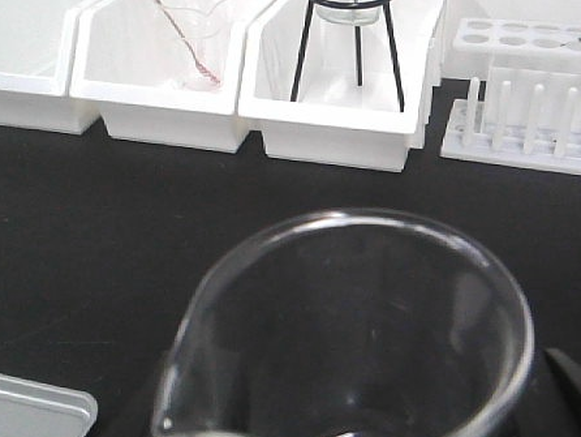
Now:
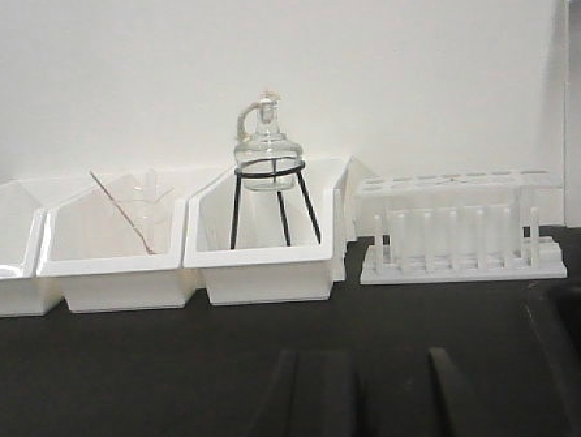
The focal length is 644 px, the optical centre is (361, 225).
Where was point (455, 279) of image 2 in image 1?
[555, 169]
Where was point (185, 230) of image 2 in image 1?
[242, 67]
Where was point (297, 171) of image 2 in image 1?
[385, 3]
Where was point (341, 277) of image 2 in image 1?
[420, 144]
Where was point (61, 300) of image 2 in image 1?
[99, 119]
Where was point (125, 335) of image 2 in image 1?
[169, 184]
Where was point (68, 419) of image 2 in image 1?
[104, 297]
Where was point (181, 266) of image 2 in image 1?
[236, 114]
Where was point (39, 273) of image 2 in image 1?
[73, 93]
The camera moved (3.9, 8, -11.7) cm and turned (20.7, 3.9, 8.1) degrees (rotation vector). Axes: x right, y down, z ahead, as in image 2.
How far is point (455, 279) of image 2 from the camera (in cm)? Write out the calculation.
Match in image 1: (555, 169)
Lens distortion: small
With the camera's turn undone = (555, 169) rotated by (-20.7, -3.9, -8.1) degrees = (519, 380)
Parallax in y = 380 − 279 = 101 px
Pixels from centre = 380 − 225 = 155 px
Depth = (focal length × move down − pixels from centre × move ahead) ÷ parallax = (644 × 8 − 155 × (-11.7)) ÷ 101 = (5152 − (-1813.5)) ÷ 101 = 6965.5 ÷ 101 = 69.0 cm
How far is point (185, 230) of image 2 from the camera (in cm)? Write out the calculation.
Match in image 1: (242, 67)
Lens distortion: small
With the camera's turn undone = (242, 67) rotated by (-20.7, -3.9, -8.1) degrees = (194, 323)
Parallax in y = 323 − 230 = 93 px
Pixels from centre = 323 − 225 = 98 px
Depth = (focal length × move down − pixels from centre × move ahead) ÷ parallax = (644 × 8 − 98 × (-11.7)) ÷ 93 = (5152 − (-1146.6)) ÷ 93 = 6298.6 ÷ 93 = 67.7 cm
